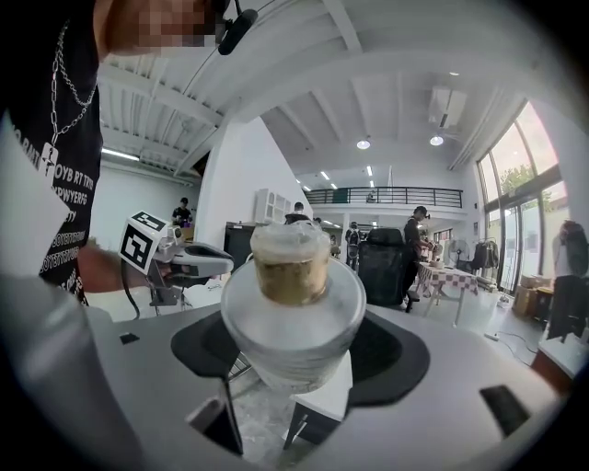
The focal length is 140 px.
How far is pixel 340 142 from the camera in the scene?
6.223 meters

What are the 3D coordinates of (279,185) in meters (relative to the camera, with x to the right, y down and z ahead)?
(-0.433, -1.308, 3.591)

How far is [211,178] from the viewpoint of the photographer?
4.381 ft

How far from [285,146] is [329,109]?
3.143 m

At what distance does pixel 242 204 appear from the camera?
2.687m

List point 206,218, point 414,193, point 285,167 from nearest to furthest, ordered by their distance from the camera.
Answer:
point 206,218 < point 285,167 < point 414,193

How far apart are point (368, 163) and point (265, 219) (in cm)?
613.3

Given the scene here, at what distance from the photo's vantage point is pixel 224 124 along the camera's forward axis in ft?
4.648

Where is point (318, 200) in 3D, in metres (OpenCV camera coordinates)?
(1.292, -1.881, 7.489)

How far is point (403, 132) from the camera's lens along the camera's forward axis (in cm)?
421.0

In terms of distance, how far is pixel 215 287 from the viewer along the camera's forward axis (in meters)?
1.085

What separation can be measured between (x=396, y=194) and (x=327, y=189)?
3474 mm

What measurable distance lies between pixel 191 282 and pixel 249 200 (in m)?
2.850

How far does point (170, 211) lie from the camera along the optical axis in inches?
137.72

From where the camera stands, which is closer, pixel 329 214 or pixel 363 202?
pixel 363 202

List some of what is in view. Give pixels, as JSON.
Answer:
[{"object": "bottle", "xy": [293, 308]}]

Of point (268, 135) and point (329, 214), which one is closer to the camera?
point (268, 135)

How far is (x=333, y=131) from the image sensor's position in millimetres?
5570
